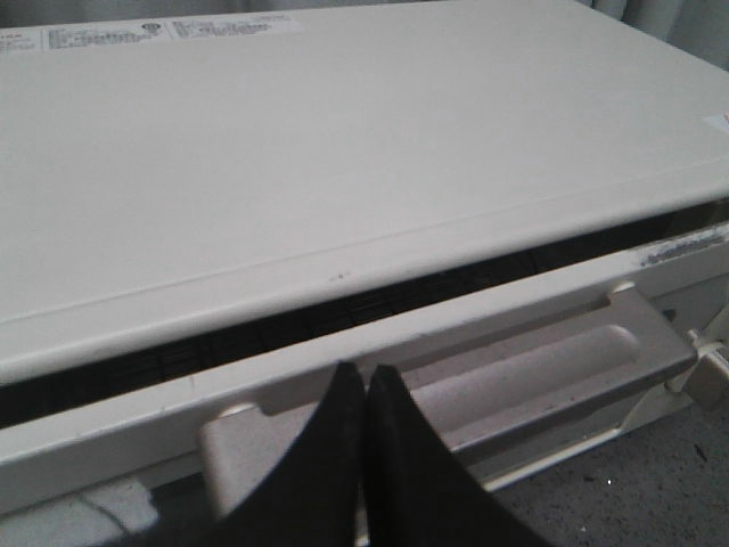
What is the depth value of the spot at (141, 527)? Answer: About 16.9cm
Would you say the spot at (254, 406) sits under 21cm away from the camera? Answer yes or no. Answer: Yes
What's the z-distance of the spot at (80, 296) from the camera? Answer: About 12.4cm
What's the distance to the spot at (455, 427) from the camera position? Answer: About 14.2cm
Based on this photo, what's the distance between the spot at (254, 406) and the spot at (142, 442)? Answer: About 2.6cm
